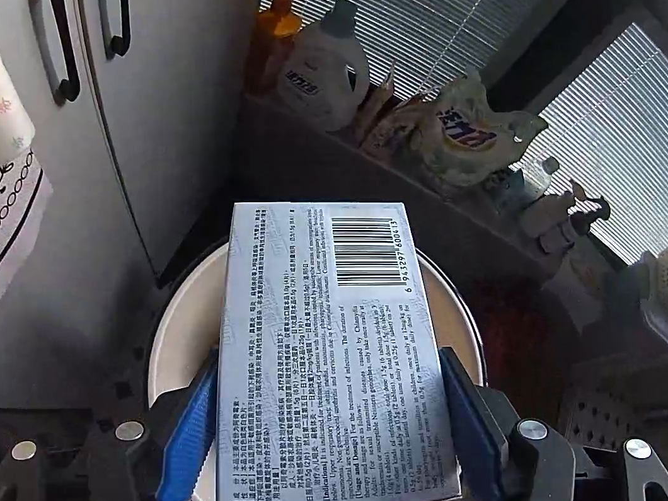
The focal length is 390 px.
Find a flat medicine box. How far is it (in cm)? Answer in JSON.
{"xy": [333, 358], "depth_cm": 10.3}
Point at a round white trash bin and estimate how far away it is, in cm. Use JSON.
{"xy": [456, 314], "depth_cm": 28.5}
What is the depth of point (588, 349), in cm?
89.0
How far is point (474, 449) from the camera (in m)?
0.08
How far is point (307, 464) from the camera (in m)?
0.09
